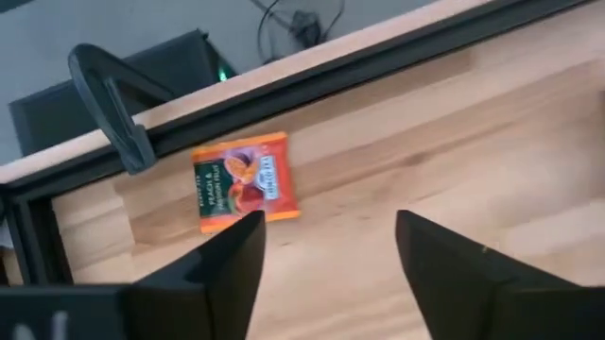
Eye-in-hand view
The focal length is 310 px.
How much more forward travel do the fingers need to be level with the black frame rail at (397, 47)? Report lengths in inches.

Around 5.3 in.

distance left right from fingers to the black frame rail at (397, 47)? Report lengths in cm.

Right 5.4 cm.

